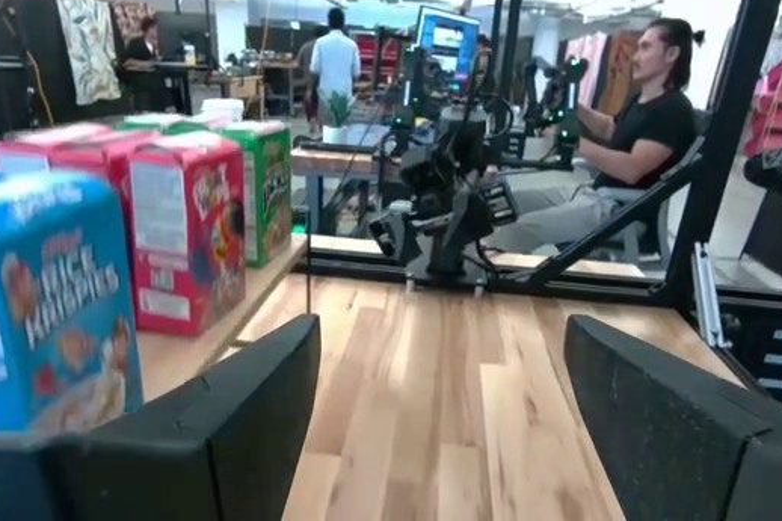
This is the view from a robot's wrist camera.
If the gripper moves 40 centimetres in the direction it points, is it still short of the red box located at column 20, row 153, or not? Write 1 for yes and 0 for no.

0

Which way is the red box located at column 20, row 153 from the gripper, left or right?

Left.

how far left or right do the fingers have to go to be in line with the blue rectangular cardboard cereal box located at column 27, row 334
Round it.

Left: 15 centimetres.

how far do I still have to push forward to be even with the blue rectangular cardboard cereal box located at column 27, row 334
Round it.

6 centimetres.

